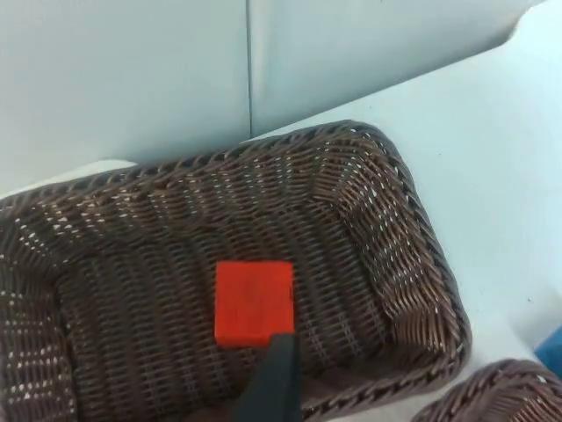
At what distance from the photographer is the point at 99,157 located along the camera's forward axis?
44.7 cm

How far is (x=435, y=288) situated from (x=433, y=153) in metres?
0.15

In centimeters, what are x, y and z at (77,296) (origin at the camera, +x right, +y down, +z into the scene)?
(-14.7, 5.4, 38.8)

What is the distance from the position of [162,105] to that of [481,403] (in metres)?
0.31

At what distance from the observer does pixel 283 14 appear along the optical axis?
398 millimetres

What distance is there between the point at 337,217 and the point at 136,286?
0.16 m

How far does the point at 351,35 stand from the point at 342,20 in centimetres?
2.6

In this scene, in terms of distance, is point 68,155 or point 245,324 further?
point 68,155

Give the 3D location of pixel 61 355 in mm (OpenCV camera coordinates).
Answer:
(-150, 91, 368)

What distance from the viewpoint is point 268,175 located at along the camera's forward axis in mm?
398

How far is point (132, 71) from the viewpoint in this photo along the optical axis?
378 millimetres

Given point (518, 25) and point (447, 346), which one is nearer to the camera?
point (447, 346)

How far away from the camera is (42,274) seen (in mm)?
382

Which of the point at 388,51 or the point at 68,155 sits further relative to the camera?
the point at 388,51

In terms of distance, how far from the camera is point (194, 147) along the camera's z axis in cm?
49.6

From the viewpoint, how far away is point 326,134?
388 mm

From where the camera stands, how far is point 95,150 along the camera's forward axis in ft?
1.44

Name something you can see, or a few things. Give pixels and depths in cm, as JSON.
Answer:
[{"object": "red cube", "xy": [253, 301], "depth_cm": 33.8}]
